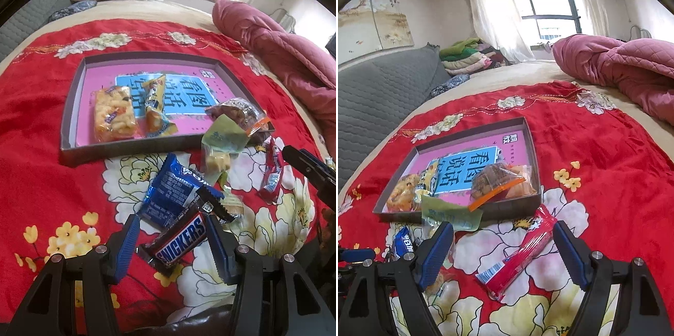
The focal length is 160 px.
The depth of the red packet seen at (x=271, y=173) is 194 mm.
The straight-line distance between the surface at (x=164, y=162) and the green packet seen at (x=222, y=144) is 78 mm.
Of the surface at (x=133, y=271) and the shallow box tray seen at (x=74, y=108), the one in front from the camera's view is the surface at (x=133, y=271).
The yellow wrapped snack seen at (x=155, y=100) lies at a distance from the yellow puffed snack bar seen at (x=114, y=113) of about 58 mm.
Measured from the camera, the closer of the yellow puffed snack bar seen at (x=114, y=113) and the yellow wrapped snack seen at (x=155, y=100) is the yellow puffed snack bar.
